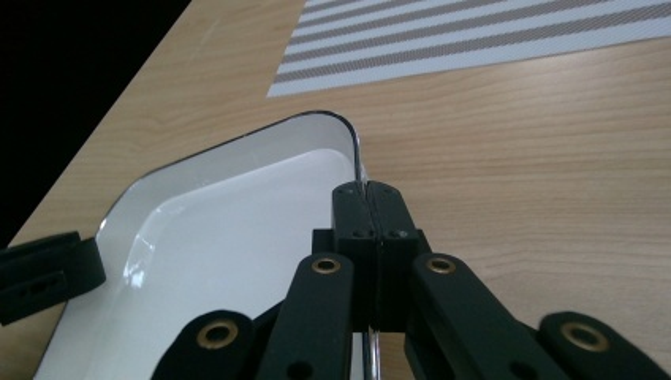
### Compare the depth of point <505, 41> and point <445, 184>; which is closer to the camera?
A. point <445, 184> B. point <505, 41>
A

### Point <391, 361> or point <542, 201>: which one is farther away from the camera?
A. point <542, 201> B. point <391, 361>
A

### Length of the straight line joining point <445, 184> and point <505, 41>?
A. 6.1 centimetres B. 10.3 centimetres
B

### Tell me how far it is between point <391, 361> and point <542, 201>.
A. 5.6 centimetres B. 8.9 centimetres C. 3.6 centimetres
B

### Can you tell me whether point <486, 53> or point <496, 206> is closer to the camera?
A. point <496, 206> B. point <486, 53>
A

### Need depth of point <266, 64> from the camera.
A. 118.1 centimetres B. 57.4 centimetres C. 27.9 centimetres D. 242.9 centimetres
C

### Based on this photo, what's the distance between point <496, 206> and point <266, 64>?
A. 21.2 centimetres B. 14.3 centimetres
A

